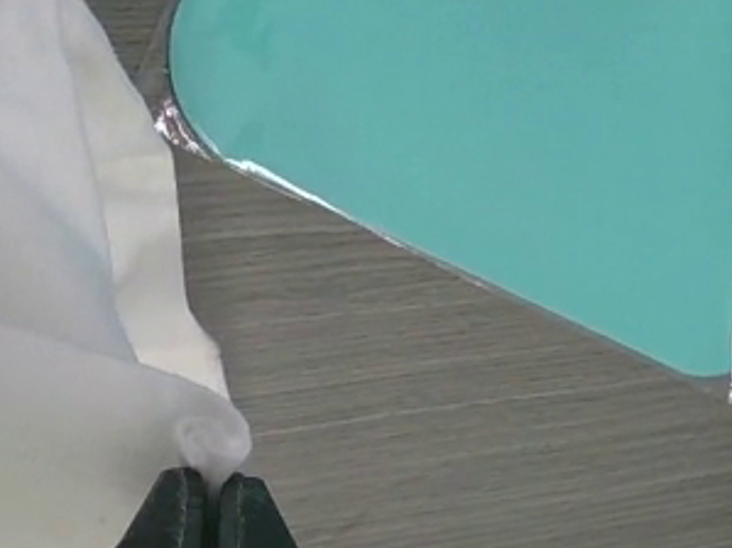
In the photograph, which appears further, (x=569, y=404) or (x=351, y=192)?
(x=569, y=404)

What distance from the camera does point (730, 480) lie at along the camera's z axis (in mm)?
385

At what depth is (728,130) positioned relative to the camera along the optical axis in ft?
1.212

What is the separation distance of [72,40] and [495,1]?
146mm

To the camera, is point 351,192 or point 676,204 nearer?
point 351,192

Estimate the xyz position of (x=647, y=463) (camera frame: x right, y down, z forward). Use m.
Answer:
(0.104, 0.072, 0.369)

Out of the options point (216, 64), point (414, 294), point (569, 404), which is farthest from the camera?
point (569, 404)

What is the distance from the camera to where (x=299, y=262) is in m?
0.310

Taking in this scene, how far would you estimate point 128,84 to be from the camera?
0.275 meters

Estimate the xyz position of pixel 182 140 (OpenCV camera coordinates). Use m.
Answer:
(-0.056, -0.040, 0.293)

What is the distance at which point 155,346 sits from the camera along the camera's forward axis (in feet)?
0.906

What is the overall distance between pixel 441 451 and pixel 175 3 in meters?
0.170

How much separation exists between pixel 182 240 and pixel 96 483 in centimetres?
14.3

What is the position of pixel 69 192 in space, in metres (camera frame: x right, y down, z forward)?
(-0.063, -0.018, 0.202)

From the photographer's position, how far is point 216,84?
296 millimetres

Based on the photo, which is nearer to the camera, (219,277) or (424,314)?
(219,277)

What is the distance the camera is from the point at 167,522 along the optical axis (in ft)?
0.369

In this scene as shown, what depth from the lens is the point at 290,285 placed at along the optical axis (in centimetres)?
30.9

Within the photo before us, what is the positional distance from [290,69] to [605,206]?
0.404ft

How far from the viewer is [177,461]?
15.4cm

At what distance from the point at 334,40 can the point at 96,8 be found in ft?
0.243

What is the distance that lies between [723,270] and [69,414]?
11.05 inches

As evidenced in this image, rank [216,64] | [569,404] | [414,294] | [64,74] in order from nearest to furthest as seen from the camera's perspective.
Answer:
[64,74] → [216,64] → [414,294] → [569,404]
